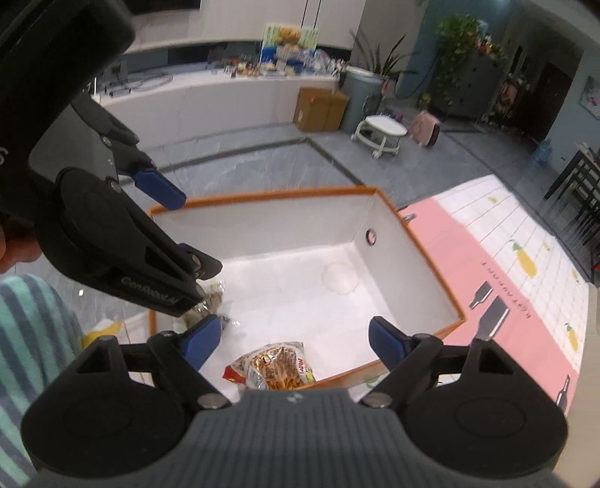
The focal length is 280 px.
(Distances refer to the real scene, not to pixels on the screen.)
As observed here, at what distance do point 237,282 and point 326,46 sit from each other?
1.893 metres

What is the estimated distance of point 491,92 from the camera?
2.592m

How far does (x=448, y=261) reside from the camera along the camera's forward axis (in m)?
0.474

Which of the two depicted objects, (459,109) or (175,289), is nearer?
(175,289)

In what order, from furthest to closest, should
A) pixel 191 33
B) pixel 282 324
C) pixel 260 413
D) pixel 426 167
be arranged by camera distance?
1. pixel 426 167
2. pixel 191 33
3. pixel 282 324
4. pixel 260 413

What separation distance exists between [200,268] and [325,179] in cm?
118.6

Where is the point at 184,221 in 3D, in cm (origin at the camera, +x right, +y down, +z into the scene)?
(-12.4, -3.6, 28.9)

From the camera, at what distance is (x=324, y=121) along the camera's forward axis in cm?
153.7

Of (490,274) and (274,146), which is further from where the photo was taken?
(274,146)

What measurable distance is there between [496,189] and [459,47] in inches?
88.50

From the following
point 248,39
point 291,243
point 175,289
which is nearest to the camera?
point 175,289

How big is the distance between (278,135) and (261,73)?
0.380 meters

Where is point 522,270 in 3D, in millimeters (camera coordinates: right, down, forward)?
(530, 38, 508)

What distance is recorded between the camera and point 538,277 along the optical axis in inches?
19.88

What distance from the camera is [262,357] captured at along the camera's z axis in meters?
0.271

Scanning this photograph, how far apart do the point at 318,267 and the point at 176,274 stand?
29.3 cm

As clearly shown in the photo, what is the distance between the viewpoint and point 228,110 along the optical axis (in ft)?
4.327

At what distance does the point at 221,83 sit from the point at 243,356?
1.345 meters

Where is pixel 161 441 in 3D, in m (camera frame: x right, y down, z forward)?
(-0.026, 0.036, 0.041)

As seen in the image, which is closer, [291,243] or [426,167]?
[291,243]

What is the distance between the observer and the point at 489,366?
0.230ft

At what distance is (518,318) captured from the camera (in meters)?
0.413

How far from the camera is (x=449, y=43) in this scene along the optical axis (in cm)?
184.9
